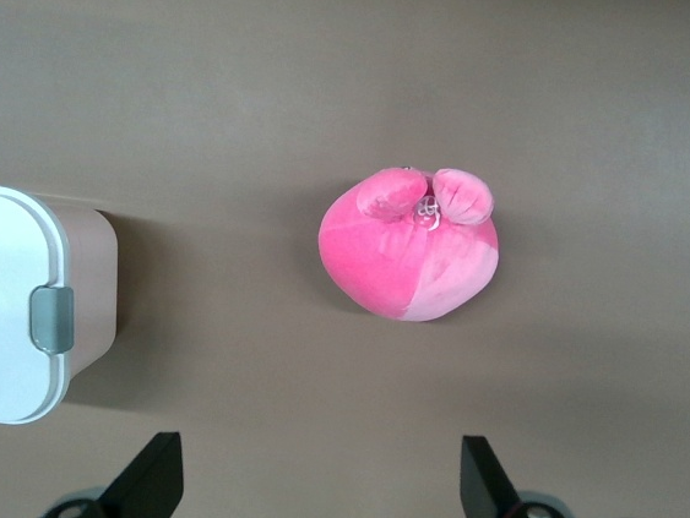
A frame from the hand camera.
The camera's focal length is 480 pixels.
1. Along the viewing direction, how far away is the surface at <458, 42>?
A: 37.2 centimeters
B: 53.2 centimeters
B
2. Which object, the surface at <161, 145> or the surface at <482, 446>, has more distance to the camera?
A: the surface at <161, 145>
B: the surface at <482, 446>
A
3. Quick check: how far is the surface at <161, 145> from the surface at <76, 223>?
A: 14.1 centimeters
B: 9.1 centimeters
A
4. Could you estimate how far the surface at <684, 197> is from the camera?
A: 52.8 centimeters
B: 28.0 centimeters
A
